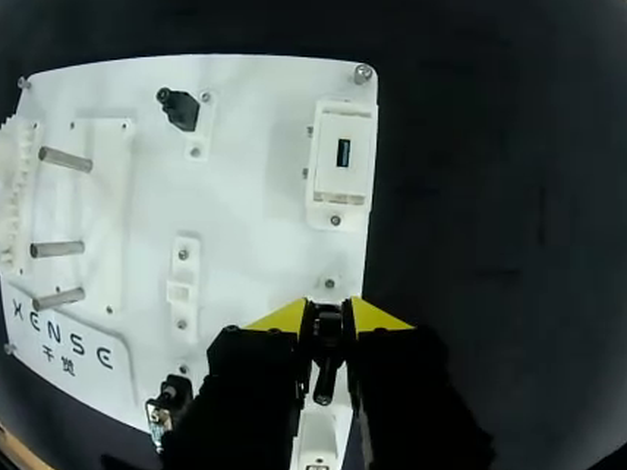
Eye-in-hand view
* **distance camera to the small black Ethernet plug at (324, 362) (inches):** 4
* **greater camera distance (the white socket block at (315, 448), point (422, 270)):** point (422, 270)
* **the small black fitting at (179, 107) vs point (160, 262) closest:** small black fitting at (179, 107)
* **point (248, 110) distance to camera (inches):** 6
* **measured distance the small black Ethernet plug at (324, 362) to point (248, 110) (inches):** 5
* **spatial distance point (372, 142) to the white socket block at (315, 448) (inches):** 5
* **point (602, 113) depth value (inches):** 6
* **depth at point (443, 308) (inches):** 6
